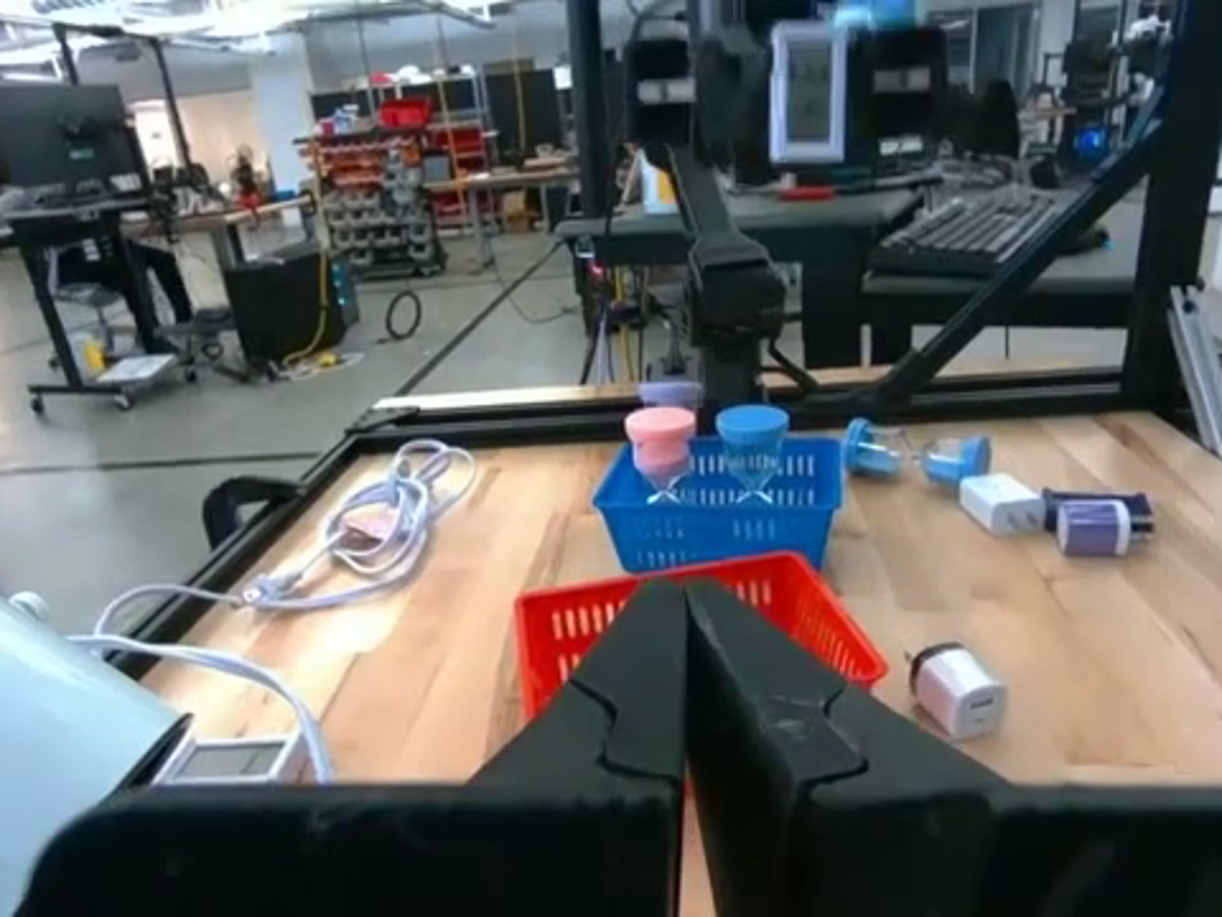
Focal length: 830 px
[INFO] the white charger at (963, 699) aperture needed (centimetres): 3
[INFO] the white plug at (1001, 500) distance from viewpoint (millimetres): 538
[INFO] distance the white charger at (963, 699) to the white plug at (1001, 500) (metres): 0.21
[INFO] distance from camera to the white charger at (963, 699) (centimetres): 37
